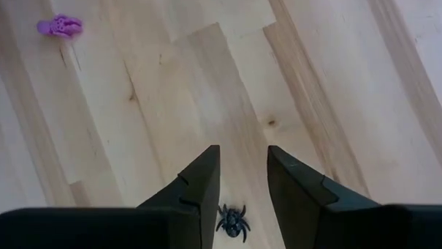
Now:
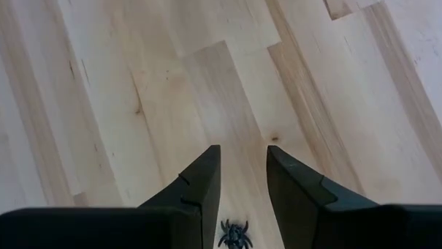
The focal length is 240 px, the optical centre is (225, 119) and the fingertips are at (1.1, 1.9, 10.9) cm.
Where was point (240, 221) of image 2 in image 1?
[238, 205]
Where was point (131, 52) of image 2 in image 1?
[122, 37]
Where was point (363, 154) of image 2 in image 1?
[361, 136]
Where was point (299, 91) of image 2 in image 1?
[295, 72]
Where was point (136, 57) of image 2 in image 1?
[128, 42]
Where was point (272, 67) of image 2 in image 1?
[267, 49]
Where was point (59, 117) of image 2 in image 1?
[52, 105]
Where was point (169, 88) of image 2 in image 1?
[163, 72]
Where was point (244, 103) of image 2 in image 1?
[239, 86]
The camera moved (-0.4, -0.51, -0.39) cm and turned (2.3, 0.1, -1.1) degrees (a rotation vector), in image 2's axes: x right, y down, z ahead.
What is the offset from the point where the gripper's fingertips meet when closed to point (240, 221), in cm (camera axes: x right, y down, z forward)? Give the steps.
In image 1: (238, 205)
Lens distortion: small
Without the rotation = (238, 205) rotated by (-2.3, -0.1, 1.1) degrees = (236, 216)
Parallax in y = 216 - 221 = -5 px, too small to triangulate
Estimated depth ≈ 19.4 cm
Right of the camera = (x - centre x) × depth / focal length = (240 - 225) × 19.4 / 240 = 1.2 cm
Down from the camera = (y - centre y) × depth / focal length = (221 - 119) × 19.4 / 240 = 8.2 cm
Offset = (right, down, depth) - fingertips = (1.2, 8.2, 19.4) - (1.1, 1.9, 10.9) = (0.1, 6.3, 8.5) cm
Would closing now pinch that exact spot? no
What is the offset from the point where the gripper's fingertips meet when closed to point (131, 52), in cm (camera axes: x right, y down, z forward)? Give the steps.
In image 1: (122, 37)
Lens distortion: small
Without the rotation = (122, 37) rotated by (-2.3, -0.1, 1.1) degrees = (124, 46)
Parallax in x = 124 - 131 = -7 px, too small to triangulate
Estimated depth ≈ 21.1 cm
Right of the camera = (x - centre x) × depth / focal length = (131 - 225) × 21.1 / 240 = -8.3 cm
Down from the camera = (y - centre y) × depth / focal length = (52 - 119) × 21.1 / 240 = -5.9 cm
Offset = (right, down, depth) - fingertips = (-8.3, -5.9, 21.1) - (1.1, 1.9, 10.9) = (-9.4, -7.8, 10.2) cm
Would closing now pinch that exact spot? no
